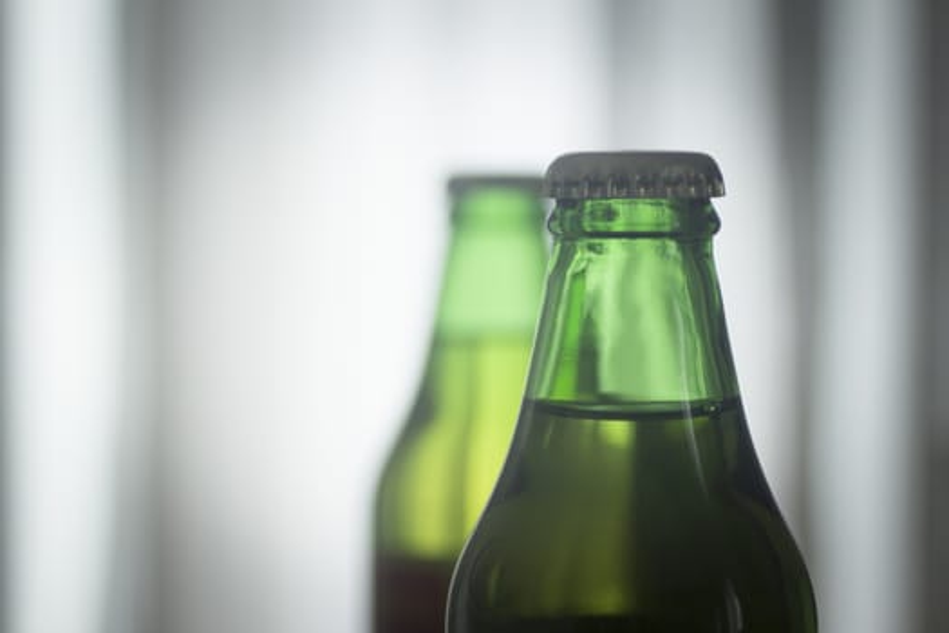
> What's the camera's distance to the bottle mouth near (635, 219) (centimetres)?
about 33.9 cm
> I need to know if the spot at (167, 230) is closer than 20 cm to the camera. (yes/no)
no
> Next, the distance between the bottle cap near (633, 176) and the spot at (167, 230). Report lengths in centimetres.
about 12.7 cm
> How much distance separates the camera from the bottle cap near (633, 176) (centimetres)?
about 33.1 cm
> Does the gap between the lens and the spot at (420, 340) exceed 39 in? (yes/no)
no
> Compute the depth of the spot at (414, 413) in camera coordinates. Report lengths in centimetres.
about 41.8 cm
